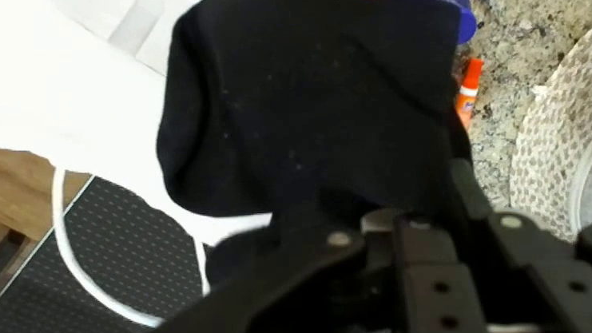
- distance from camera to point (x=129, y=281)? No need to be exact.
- 172 cm
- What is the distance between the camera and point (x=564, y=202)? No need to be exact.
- 65 cm
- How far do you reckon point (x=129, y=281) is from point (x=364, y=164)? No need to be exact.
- 168 cm
